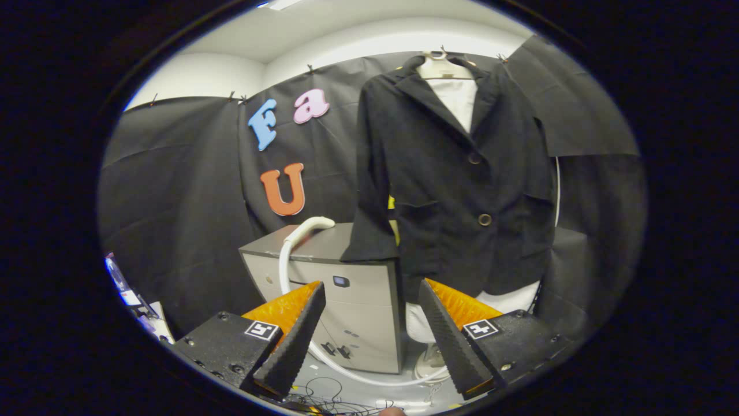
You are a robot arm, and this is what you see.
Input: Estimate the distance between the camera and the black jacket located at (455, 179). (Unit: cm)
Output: 30.9 centimetres.
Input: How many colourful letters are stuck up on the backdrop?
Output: Three letters.
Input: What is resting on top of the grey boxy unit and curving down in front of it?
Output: It is a white hose.
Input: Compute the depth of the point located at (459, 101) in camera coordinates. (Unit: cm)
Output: 29.6 centimetres.
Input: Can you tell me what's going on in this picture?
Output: A two-jawed gripper with orange and black parts faces a dark jacket on display, next to a grey box-shaped unit with a white hose, with colourful letters on a black-draped wall behind.
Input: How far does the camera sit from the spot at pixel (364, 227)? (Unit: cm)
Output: 41.3 centimetres.
